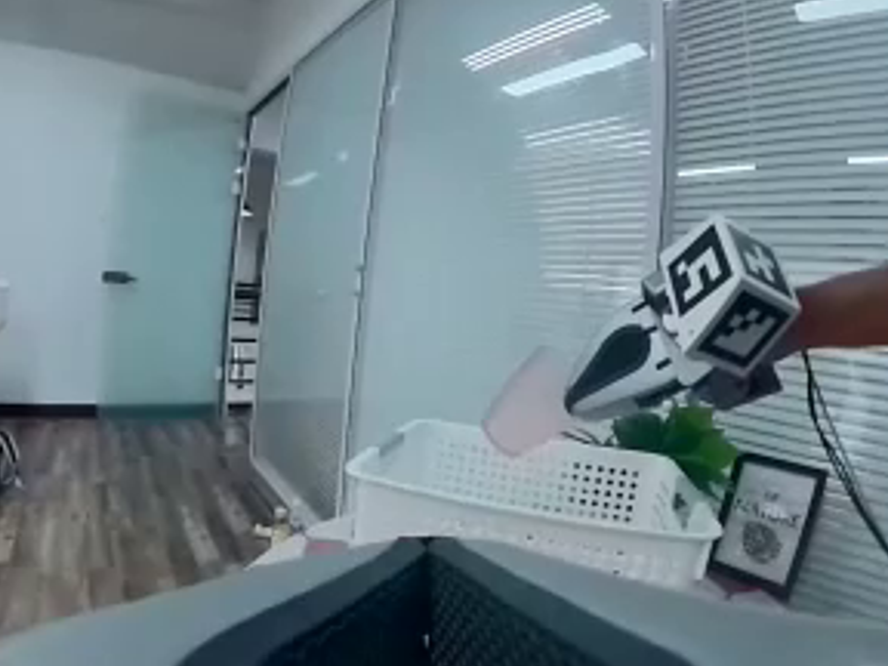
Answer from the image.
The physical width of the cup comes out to 3 inches.
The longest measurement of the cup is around 4 inches.
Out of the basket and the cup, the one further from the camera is the basket.
